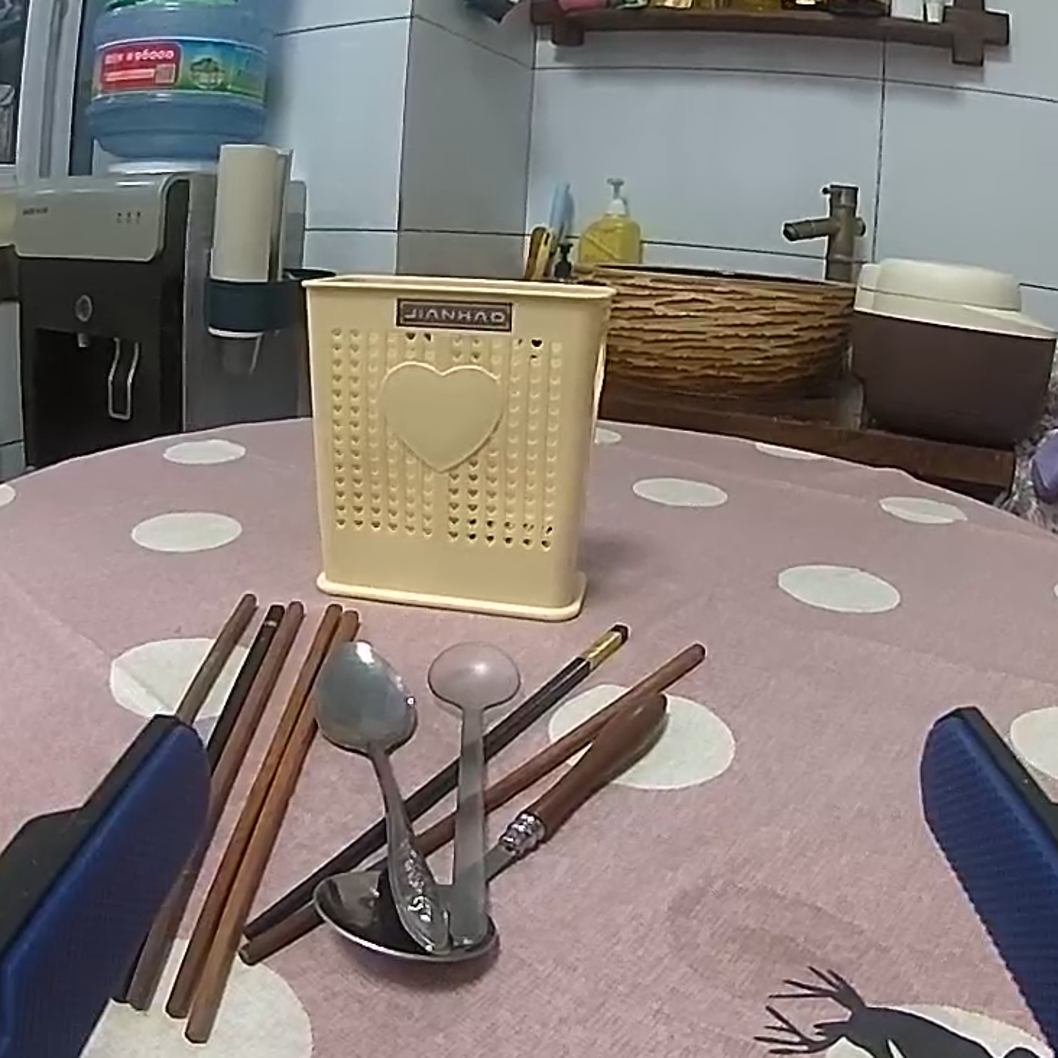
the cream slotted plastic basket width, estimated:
13.0 centimetres
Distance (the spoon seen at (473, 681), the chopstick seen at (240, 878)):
13.3 centimetres
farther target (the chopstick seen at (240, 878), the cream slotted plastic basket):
The cream slotted plastic basket
